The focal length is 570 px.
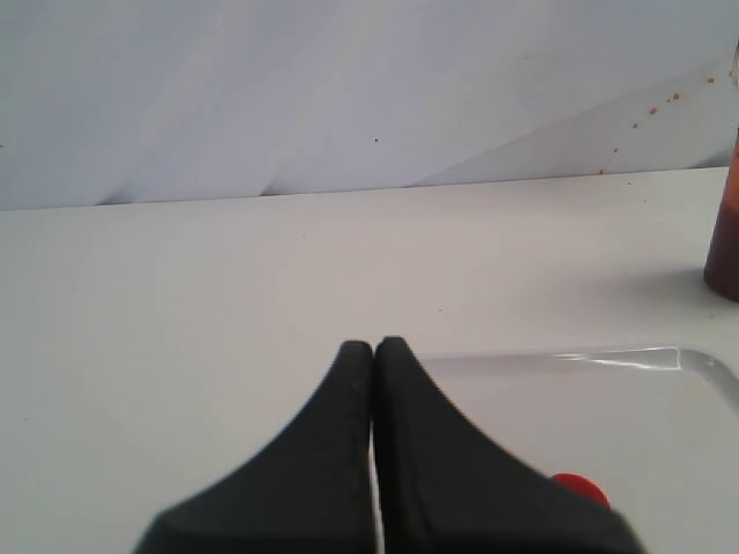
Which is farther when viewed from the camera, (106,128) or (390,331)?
(106,128)

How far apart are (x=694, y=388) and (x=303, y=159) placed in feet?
1.569

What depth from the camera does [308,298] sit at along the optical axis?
20.35 inches

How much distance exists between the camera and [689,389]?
0.389 m

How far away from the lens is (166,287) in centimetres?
54.9

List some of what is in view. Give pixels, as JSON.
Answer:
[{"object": "red sauce", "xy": [581, 489]}]

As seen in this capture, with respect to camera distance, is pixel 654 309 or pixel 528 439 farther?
pixel 654 309

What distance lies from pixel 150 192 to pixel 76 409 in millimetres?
372

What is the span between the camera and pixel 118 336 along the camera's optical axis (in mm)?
485

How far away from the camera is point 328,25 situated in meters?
0.617

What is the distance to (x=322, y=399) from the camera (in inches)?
3.77

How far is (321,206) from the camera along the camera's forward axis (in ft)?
2.260

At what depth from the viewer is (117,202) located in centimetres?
73.5

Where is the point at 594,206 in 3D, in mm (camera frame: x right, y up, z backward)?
(254, 51, -641)

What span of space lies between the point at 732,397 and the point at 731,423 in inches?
0.95

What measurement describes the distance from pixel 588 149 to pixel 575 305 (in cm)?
28.9

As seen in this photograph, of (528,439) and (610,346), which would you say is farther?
(610,346)

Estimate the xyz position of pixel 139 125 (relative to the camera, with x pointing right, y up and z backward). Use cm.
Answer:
(-27.0, 14.9, -67.5)
